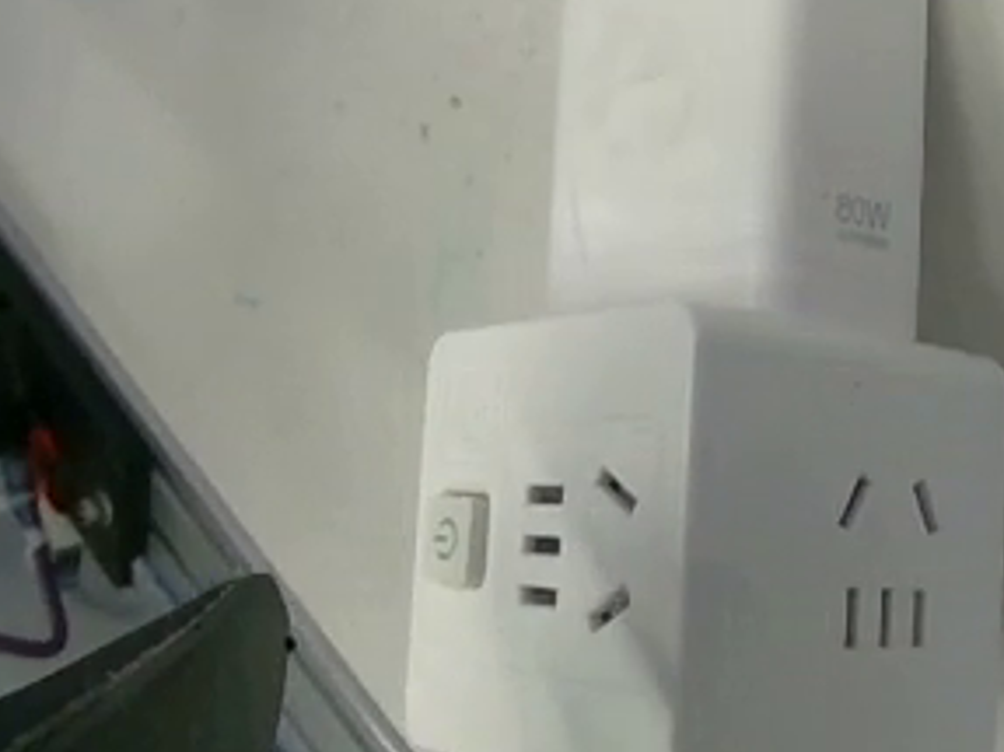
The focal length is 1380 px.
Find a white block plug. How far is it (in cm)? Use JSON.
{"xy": [746, 110], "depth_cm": 17.8}
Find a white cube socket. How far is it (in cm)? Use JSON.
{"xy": [711, 599], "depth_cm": 15.4}
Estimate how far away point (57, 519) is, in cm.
55.8
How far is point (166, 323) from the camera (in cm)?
44.2
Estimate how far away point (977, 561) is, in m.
0.177
